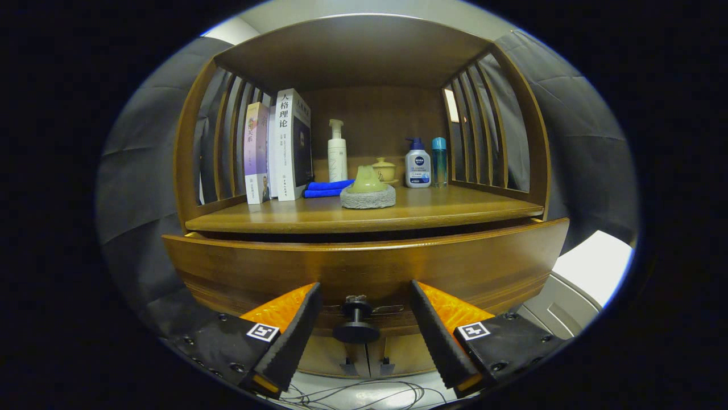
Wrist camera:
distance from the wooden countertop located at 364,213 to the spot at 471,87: 16.7 inches
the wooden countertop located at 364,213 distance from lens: 8.0 inches
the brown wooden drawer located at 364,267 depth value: 5.5 inches
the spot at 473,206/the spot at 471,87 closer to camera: the spot at 473,206
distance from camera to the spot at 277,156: 12.4 inches
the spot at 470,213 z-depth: 7.2 inches
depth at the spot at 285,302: 4.2 inches
